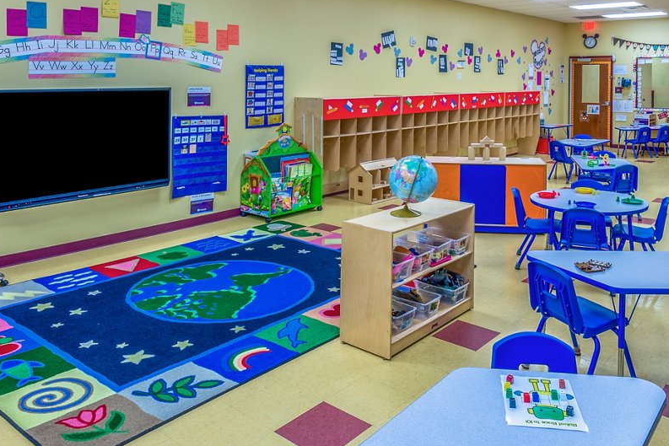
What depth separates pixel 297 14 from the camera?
26.6 ft

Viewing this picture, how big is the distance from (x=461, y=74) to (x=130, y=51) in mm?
6744

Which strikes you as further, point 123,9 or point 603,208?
point 123,9

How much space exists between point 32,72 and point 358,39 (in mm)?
4621

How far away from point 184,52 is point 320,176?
7.19 ft

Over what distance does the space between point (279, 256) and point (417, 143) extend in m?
4.61

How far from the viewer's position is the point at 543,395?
1.85 m

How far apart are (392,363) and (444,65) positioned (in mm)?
8242

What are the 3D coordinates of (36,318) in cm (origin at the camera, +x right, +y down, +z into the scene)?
(-212, 70, 459)

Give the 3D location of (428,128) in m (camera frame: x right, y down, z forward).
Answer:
(1.55, -1.53, 9.98)

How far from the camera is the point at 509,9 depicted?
12.1 m

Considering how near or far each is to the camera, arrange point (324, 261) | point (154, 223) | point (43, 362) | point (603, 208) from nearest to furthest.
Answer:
point (43, 362) < point (603, 208) < point (324, 261) < point (154, 223)

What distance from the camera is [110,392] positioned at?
3495 mm

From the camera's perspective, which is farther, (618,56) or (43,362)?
(618,56)

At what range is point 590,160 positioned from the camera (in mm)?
7511

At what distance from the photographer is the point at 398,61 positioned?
32.6ft

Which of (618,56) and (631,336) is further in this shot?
(618,56)

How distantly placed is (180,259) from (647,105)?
12280mm

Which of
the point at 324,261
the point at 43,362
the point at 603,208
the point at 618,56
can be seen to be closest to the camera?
the point at 43,362

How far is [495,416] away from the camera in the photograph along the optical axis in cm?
177

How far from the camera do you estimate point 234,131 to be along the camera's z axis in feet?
24.8

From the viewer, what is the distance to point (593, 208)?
16.1 feet

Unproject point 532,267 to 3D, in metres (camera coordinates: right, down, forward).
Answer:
(1.12, 0.25, 3.36)
